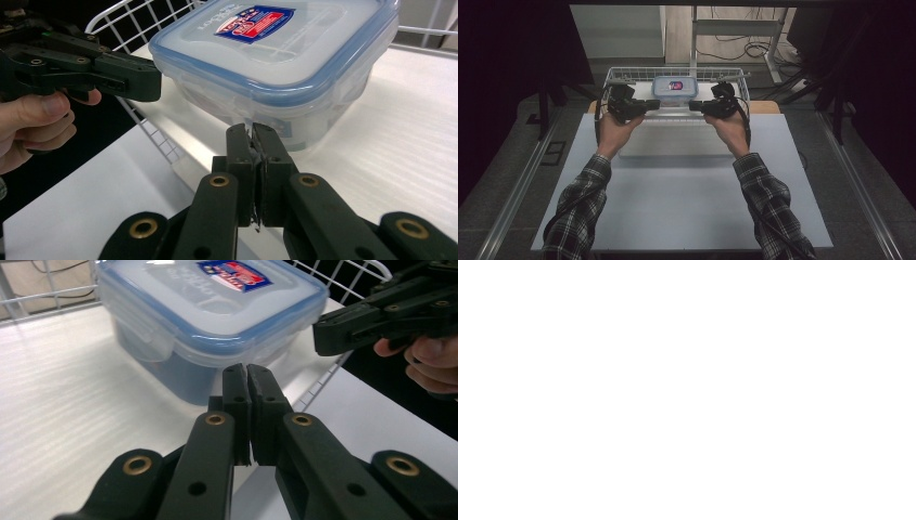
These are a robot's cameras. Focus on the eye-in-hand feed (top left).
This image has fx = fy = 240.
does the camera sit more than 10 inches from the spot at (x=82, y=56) No.
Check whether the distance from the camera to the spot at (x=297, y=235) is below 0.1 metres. Yes.
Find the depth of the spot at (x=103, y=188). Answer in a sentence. In camera coordinates, the spot at (x=103, y=188) has a depth of 42.0 centimetres.
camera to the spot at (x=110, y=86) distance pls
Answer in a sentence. The estimated depth of the spot at (x=110, y=86) from the camera is 18.5 centimetres.
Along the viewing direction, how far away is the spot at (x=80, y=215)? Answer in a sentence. The estimated depth of the spot at (x=80, y=215) from the camera is 39.6 centimetres.
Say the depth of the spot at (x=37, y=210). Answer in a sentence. The estimated depth of the spot at (x=37, y=210) from the camera is 42.6 centimetres.
